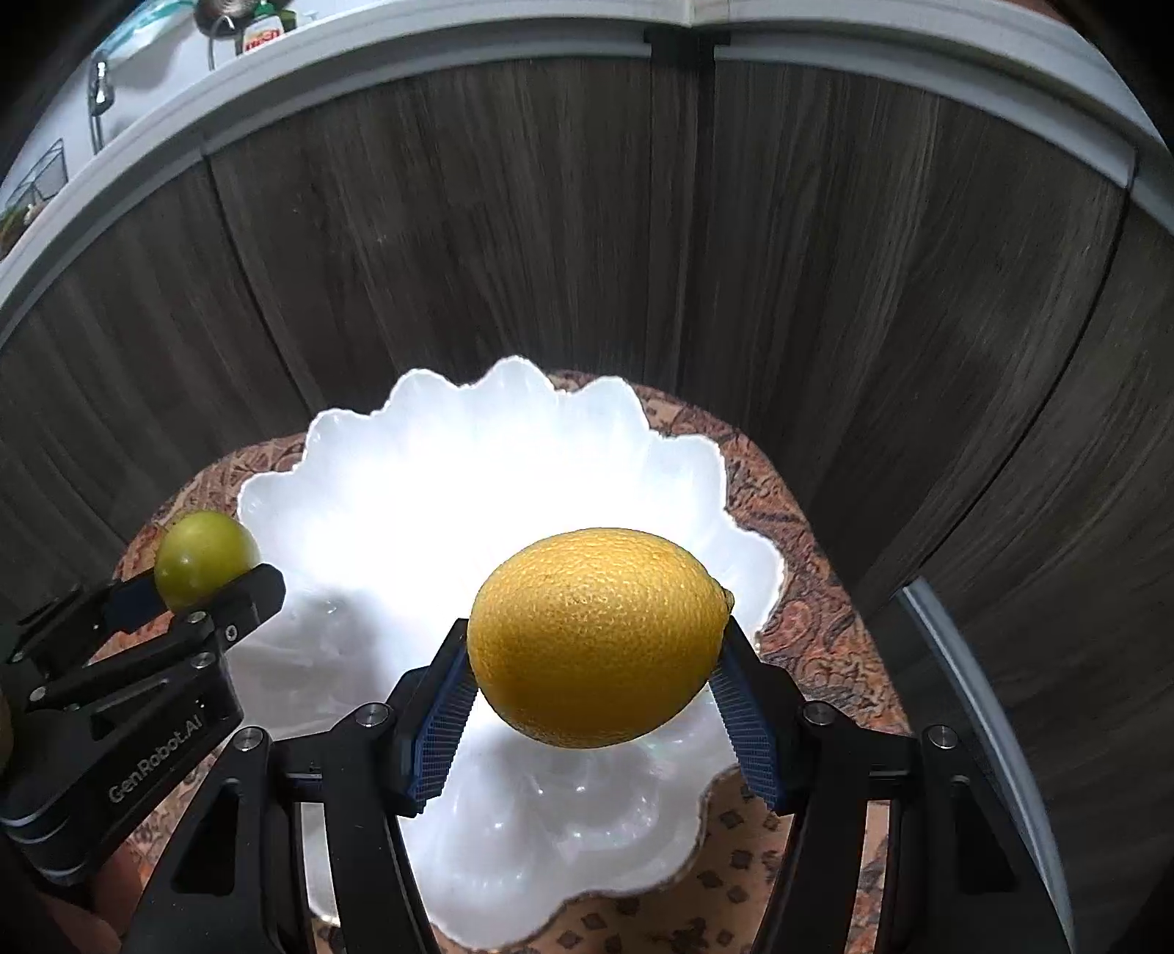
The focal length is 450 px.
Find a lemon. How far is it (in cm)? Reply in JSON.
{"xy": [593, 630], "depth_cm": 8.6}
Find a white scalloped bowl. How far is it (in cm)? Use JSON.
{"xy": [401, 505], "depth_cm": 25.3}
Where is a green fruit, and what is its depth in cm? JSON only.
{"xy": [205, 551], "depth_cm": 11.2}
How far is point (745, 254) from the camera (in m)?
0.35
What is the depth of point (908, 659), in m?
0.30
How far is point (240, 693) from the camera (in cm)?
15.9
